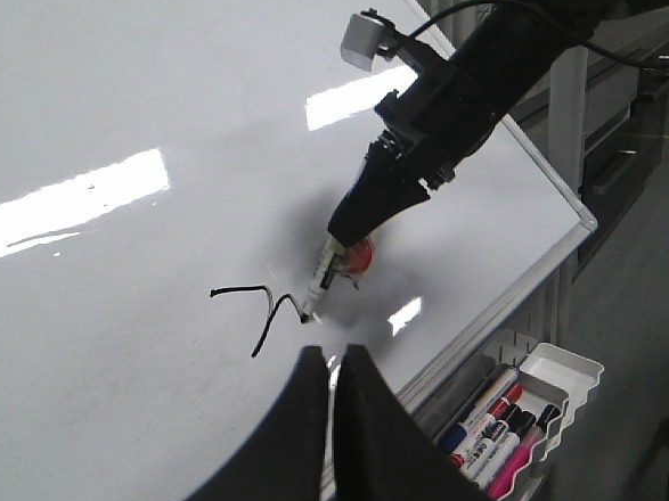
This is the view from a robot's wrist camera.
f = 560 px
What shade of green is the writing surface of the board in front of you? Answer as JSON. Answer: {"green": false, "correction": "the board's writing surface is white, not green"}
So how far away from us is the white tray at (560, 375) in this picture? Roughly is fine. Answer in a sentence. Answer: The camera sees the white tray at (560, 375) at a depth of 74 centimeters.
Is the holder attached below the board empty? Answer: No, it holds markers.
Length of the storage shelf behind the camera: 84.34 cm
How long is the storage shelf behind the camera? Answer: 84.34 cm
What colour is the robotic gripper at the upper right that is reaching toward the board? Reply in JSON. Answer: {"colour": "black"}
